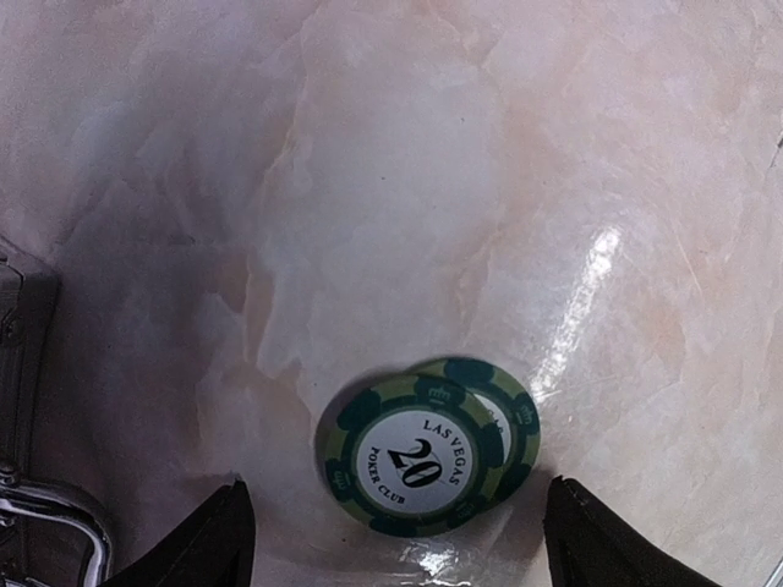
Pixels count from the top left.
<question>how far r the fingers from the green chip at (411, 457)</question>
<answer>1.5cm.</answer>
